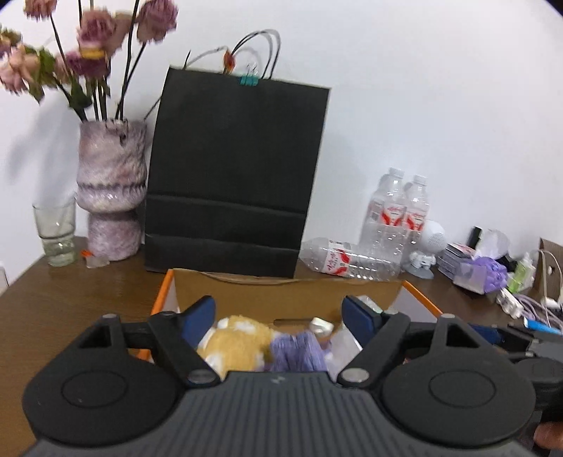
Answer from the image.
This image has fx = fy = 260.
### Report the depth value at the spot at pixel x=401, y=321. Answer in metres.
0.090 metres

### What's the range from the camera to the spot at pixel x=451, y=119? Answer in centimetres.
50.6 centimetres

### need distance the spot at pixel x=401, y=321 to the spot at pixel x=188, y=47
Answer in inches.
21.0 inches

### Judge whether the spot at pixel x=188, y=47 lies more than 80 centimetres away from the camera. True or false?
false

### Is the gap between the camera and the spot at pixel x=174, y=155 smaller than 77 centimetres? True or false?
true

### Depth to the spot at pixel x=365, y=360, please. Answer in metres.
0.066 metres

